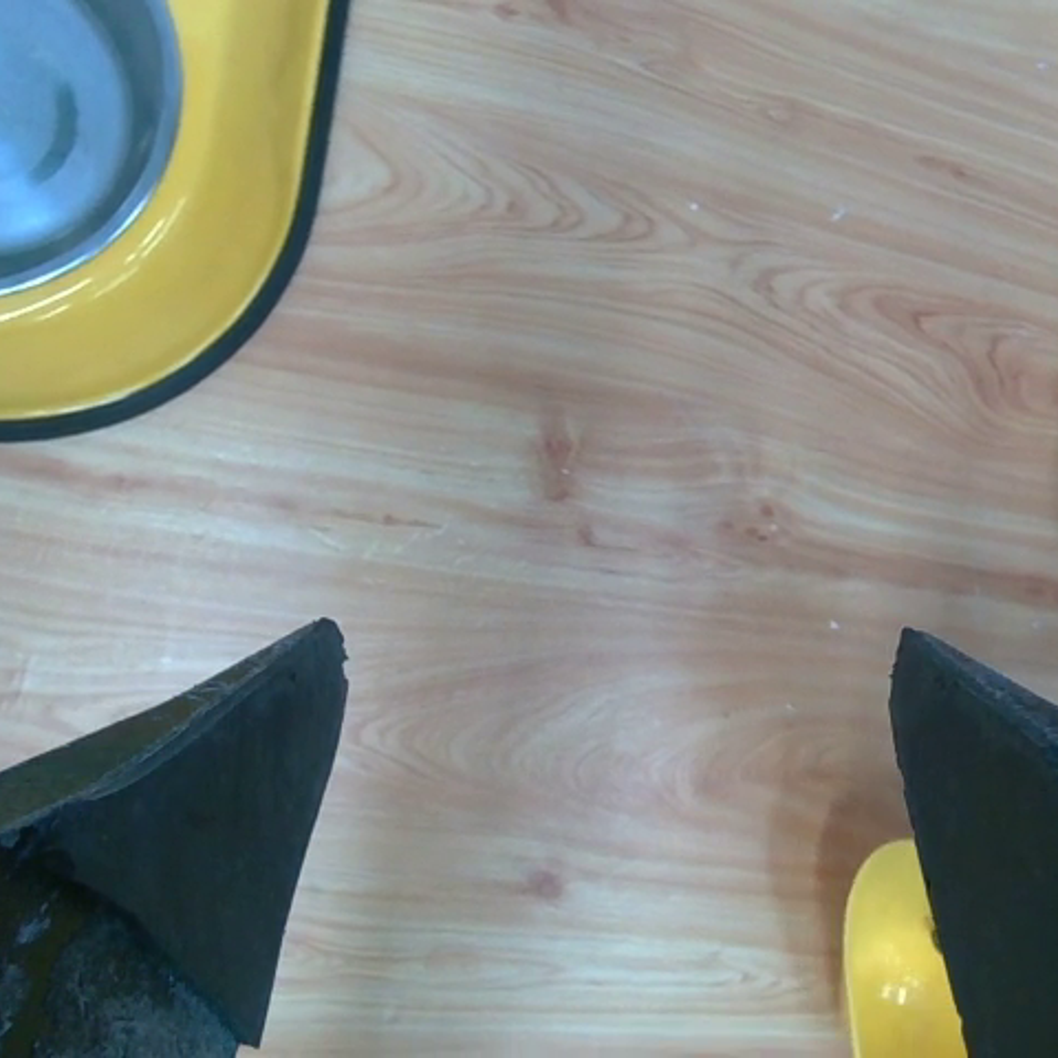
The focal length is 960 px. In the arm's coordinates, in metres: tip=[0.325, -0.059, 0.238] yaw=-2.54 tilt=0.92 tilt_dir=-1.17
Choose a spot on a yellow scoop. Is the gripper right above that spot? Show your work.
Yellow scoop: pixel (900, 1008)
Where the gripper would land: (461, 582)
Error right in the image: about 0.188 m
Error up in the image: about -0.182 m
Image right, in the arm's axes = (cos(yaw), sin(yaw)) = (cos(-2.54), sin(-2.54)) = (-0.824, -0.566)
Image up, in the arm's axes = (-sin(yaw), cos(yaw)) = (0.566, -0.824)
Move = error right * image right + error up * image up = 0.188 * (-0.824, -0.566) + (-0.182) * (0.566, -0.824) = (-0.258, 0.044) m
New position = tip + move = (0.325, -0.059) + (-0.258, 0.044) = (0.067, -0.015) m
Length of the move = sqrt((-0.258)^2 + 0.044^2) = 0.262 m
Lined up (within 0.02 m)? 0.262 >= 0.02, so no
